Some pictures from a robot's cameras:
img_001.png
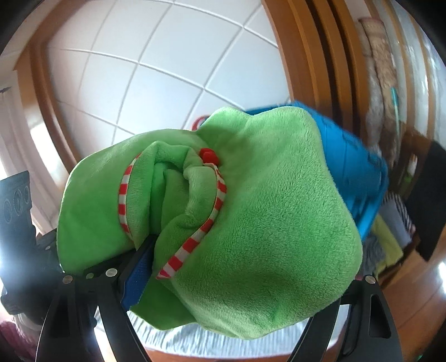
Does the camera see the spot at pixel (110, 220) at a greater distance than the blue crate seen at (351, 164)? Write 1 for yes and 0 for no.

0

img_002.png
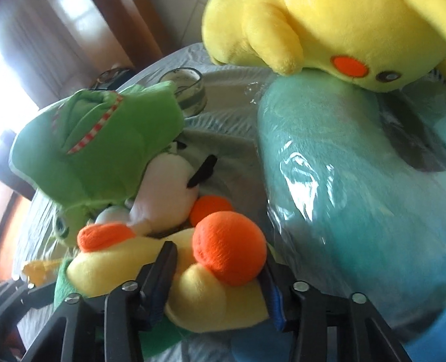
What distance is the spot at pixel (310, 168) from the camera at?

The depth is 98 millimetres.

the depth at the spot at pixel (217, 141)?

Around 246 millimetres.

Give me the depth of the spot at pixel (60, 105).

I'd say 173 millimetres.

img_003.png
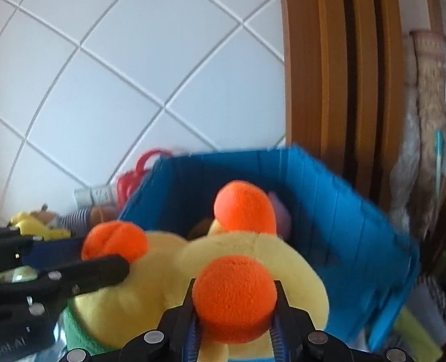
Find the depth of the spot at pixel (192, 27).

Approximately 829 millimetres.

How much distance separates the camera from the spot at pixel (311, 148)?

Its depth is about 918 millimetres.

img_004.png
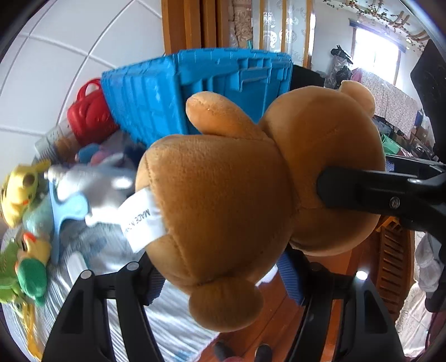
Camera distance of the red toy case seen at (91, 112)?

About 504 millimetres from the camera.

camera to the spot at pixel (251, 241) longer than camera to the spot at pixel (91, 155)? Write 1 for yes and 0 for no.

0

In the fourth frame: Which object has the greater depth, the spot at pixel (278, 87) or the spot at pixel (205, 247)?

The spot at pixel (278, 87) is the farther one.

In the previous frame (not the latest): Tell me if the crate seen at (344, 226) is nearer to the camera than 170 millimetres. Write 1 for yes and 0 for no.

0

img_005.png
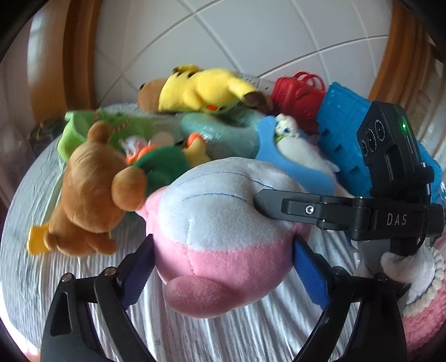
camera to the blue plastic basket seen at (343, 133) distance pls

458 millimetres from the camera.

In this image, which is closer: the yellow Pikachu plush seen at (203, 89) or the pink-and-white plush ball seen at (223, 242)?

The pink-and-white plush ball is closer.

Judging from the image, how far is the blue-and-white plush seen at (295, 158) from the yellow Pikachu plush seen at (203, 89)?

About 269 millimetres, straight-line.

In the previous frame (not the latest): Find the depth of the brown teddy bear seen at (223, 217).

Somewhere near 62 millimetres.

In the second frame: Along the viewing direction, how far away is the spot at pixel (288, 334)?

It's 108 millimetres away.

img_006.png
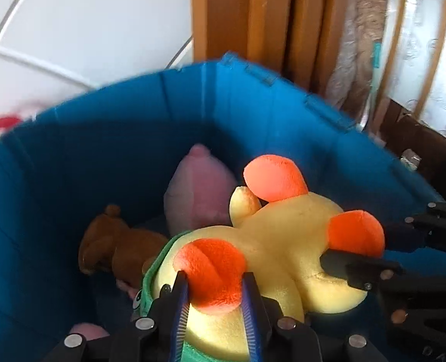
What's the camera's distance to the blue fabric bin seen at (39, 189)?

Somewhere near 302 millimetres.

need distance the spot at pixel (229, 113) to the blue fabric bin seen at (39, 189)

I'd say 337 millimetres.

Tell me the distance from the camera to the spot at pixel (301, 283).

131 millimetres.

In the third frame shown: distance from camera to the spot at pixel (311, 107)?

Roughly 867 millimetres.

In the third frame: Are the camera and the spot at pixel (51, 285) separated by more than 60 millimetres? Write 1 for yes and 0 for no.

1

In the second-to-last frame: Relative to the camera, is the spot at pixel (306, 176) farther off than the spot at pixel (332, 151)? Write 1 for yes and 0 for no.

0

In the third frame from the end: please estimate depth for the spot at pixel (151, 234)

It's about 61 millimetres away.

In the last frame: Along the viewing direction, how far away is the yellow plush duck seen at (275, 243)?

Depth: 145 millimetres.

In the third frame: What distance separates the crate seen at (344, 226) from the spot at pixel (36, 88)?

About 1121 millimetres, straight-line.

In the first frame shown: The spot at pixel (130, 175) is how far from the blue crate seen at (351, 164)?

Somewhere around 357 millimetres.

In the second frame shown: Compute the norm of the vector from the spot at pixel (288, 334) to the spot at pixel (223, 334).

59 millimetres or so.

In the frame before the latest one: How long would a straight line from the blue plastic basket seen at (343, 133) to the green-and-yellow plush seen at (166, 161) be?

I'd say 559 millimetres.

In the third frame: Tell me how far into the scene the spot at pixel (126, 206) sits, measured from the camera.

427 millimetres from the camera.

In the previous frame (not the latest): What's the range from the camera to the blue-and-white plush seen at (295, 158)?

About 345 millimetres.

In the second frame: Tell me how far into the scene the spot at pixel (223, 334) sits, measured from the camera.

About 138 millimetres from the camera.

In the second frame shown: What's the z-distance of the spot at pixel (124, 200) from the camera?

Close to 195 millimetres.

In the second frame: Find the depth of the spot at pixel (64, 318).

It's about 45 millimetres away.

